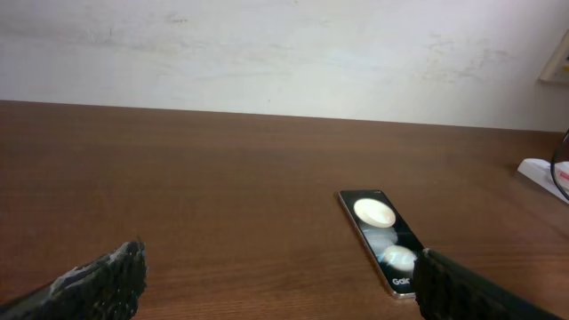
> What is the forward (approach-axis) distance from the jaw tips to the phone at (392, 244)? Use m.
0.194 m
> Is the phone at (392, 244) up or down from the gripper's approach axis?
down
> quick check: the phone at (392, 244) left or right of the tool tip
right
